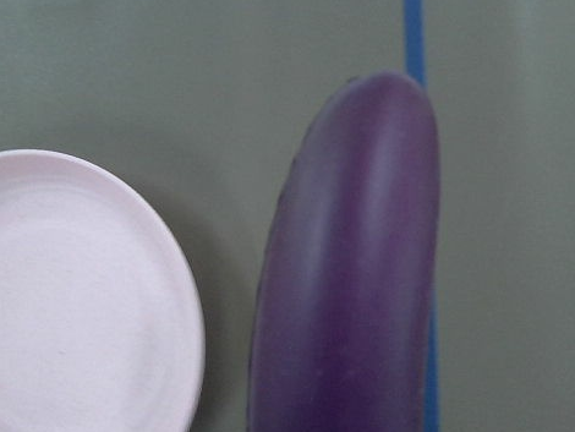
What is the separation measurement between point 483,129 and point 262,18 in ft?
0.45

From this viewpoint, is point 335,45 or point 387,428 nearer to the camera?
point 387,428

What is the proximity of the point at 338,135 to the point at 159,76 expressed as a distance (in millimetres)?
242

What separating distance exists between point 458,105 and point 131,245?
7.72 inches

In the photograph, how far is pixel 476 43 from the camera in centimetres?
29.9

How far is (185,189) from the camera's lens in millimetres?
327

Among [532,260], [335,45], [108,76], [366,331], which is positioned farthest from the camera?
[108,76]

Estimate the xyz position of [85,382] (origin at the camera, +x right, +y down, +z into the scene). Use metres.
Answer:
(-0.116, 0.095, 0.330)

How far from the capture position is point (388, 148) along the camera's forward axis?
11.3 centimetres

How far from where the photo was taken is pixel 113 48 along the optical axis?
1.113 ft

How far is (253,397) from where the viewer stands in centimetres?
12.1

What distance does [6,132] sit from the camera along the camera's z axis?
35.1 cm

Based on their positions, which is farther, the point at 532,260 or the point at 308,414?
the point at 532,260

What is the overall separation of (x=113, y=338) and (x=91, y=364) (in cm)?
2.0

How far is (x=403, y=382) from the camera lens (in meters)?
0.11

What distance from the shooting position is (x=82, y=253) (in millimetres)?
332

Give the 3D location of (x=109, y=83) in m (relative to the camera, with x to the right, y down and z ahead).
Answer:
(-0.107, -0.079, 0.339)

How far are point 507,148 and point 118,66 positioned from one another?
0.23 meters

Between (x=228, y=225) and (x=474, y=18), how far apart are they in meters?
0.17

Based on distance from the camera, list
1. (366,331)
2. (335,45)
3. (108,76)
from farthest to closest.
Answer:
(108,76) → (335,45) → (366,331)

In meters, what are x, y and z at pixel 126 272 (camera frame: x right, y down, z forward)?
(-0.092, 0.032, 0.326)

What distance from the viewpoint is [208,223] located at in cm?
32.3

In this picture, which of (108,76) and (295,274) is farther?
(108,76)
